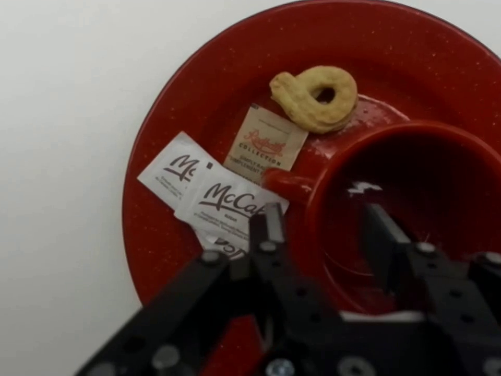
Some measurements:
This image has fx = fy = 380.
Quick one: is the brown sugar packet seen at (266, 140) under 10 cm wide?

Yes.

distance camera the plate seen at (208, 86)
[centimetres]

Approx. 25 cm.

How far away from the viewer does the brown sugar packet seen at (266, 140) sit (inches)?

Approx. 10 in.

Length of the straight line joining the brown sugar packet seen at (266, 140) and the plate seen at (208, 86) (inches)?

Approx. 2 in.

